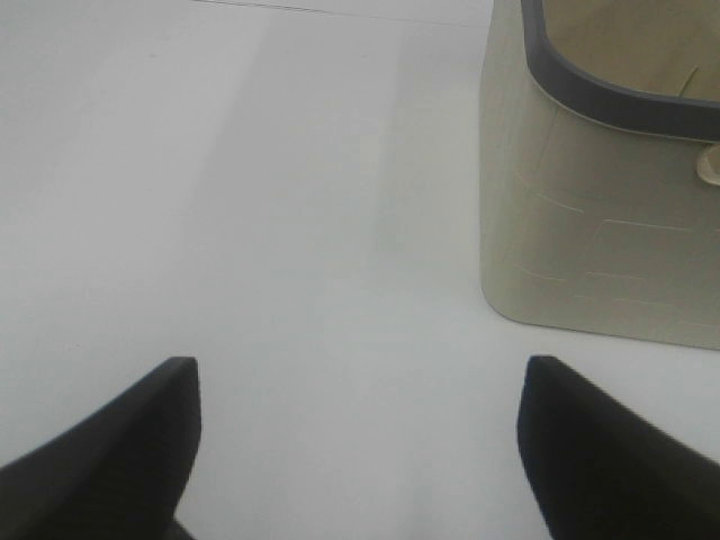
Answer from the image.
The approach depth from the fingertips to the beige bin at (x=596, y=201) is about 19.4 cm.
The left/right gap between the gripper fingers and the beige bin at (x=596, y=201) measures 13.3 cm right.
